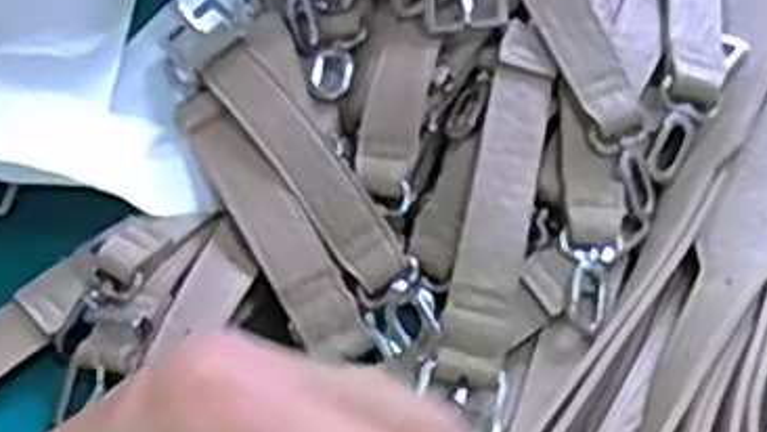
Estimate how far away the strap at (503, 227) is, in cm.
46.3
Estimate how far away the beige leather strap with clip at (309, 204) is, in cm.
48.2
